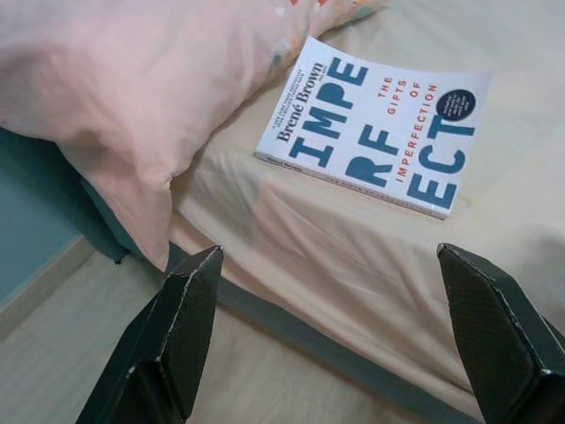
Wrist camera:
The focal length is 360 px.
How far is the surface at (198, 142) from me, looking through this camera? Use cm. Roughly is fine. About 33 centimeters.
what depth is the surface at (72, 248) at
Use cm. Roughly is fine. It's roughly 82 centimeters from the lens.
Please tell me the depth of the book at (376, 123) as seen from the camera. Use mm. 356 millimeters from the camera.
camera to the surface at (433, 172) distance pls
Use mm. About 330 millimeters from the camera.
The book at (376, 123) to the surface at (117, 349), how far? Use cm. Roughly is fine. They're about 33 centimeters apart.
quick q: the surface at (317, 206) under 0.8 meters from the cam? Yes.
